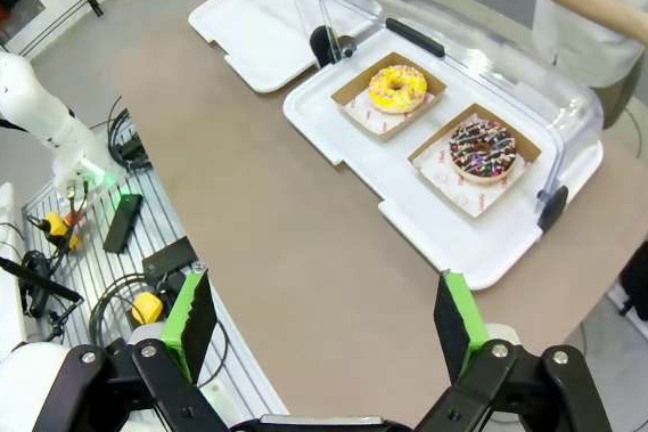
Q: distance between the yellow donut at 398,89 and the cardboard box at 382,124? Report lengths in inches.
~2.8 in

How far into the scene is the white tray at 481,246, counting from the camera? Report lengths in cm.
It's about 47.8 cm away.

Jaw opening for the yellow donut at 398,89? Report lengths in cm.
9.1 cm, roughly.

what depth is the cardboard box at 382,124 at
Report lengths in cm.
The depth is 62.7 cm.

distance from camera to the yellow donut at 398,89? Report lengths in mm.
Estimated at 646 mm.

